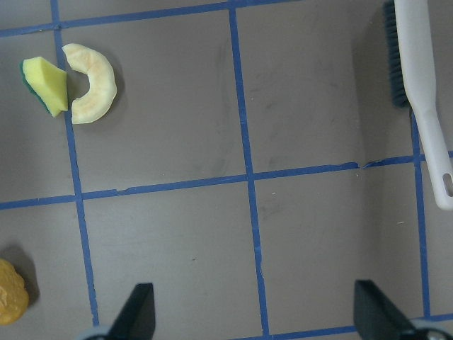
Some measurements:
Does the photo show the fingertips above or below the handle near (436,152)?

In the photo, the fingertips are below the handle near (436,152).

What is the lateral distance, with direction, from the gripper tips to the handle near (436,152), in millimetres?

Approximately 237 mm to the right.

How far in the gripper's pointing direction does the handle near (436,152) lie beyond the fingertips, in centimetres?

Looks like 23.6 cm.

